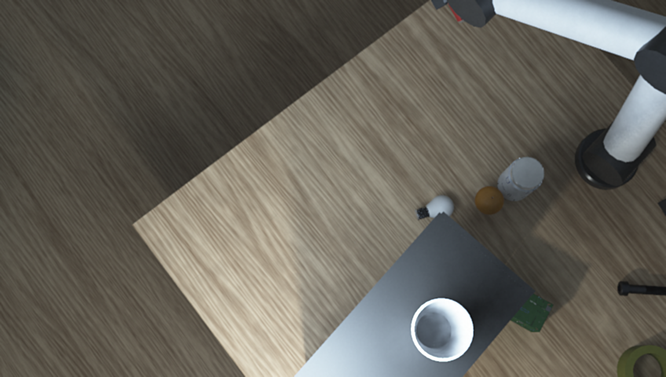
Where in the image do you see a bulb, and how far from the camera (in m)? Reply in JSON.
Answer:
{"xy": [436, 207], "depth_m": 1.675}

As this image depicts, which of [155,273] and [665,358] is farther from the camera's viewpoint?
[155,273]

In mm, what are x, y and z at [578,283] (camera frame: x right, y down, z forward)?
(523, 203, 1690)

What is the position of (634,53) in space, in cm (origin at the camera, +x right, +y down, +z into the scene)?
(47.1, -21.1, 123.7)

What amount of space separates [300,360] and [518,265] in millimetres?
507

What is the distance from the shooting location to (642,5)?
2646mm

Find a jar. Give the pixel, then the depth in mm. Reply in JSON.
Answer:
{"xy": [521, 178], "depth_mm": 1596}

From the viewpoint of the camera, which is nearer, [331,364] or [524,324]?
[331,364]

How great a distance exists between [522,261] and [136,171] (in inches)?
53.42

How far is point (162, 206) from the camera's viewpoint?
172.6cm

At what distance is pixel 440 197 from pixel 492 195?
0.355 feet

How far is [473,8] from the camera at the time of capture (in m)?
1.38

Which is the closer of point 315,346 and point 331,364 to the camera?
point 331,364

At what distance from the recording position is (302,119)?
5.777 ft

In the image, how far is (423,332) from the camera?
1.16m

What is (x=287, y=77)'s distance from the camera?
2605 millimetres

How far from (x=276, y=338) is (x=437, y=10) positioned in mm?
817

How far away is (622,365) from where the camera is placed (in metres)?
1.63

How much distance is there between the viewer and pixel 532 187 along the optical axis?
1.59 metres
